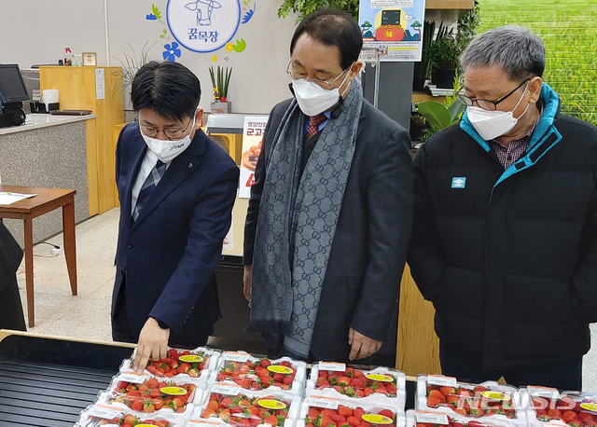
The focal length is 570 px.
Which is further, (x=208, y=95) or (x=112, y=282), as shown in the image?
(x=208, y=95)

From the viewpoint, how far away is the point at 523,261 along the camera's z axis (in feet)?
5.03

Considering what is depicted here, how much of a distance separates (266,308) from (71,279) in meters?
2.76

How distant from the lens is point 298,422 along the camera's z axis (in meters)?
1.22

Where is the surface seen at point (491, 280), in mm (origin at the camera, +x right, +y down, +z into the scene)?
(523, 181, 1552)

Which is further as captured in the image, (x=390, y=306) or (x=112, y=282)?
(x=112, y=282)

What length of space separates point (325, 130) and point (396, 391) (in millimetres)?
706

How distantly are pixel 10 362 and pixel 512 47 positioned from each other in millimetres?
1563

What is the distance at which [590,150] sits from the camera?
4.89 feet

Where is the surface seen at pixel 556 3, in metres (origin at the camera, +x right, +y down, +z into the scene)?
(2.59, -2.11, 5.73)

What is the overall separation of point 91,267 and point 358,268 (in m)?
3.55

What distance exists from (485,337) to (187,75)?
1068 millimetres

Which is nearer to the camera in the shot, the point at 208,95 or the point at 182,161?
the point at 182,161

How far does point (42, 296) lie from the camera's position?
4020 mm

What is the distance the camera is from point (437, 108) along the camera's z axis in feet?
8.46

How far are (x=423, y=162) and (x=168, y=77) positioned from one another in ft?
2.42

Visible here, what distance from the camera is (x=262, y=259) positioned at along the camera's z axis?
5.48 feet

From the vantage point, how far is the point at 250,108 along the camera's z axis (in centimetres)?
664

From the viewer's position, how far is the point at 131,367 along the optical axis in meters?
1.42

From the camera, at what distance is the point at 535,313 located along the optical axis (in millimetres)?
1553

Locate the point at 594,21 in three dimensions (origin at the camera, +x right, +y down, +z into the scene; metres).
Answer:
(2.95, -1.91, 5.68)

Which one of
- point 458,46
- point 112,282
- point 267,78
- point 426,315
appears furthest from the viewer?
point 267,78

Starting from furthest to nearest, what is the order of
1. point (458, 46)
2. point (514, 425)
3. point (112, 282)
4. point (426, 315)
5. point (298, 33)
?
point (112, 282) → point (458, 46) → point (426, 315) → point (298, 33) → point (514, 425)
